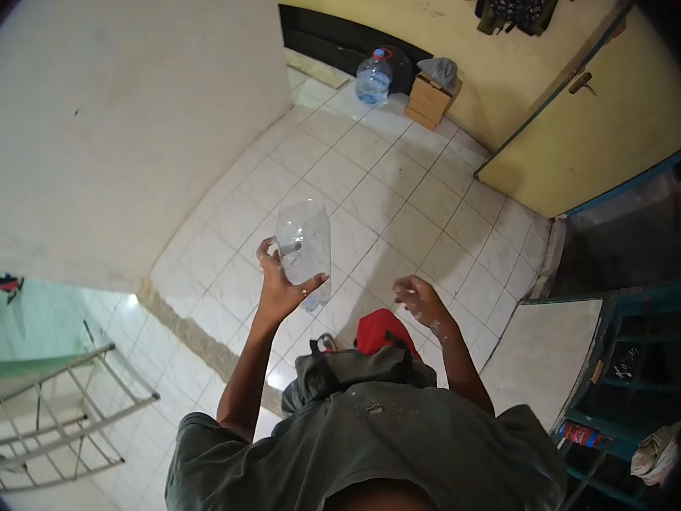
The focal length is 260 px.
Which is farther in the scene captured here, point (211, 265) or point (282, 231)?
point (211, 265)

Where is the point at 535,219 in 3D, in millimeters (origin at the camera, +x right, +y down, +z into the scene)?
(1564, -295, 1656)

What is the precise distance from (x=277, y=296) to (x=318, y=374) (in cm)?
19.5

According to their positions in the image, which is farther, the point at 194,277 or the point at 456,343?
the point at 194,277

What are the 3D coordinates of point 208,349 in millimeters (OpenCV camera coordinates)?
(-792, 564, 1358)

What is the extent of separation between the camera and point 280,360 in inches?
55.66

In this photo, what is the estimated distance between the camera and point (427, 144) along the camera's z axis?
1.709 m

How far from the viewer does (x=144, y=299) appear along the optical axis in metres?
1.410

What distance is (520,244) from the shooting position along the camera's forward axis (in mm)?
1588

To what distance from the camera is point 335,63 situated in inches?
70.23

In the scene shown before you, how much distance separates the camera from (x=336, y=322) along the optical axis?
1.458m

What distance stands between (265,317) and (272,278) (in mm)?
62

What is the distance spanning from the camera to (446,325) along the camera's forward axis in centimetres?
41.1

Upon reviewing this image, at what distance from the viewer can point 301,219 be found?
0.363 metres

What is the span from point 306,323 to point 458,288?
96.3cm

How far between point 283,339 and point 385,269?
2.366 feet

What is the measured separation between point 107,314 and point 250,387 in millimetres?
1892

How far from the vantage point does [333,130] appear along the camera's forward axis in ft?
5.527

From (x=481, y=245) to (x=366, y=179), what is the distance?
2.882 ft

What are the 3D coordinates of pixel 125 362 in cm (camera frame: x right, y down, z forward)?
(-152.2, 75.7, 127.9)
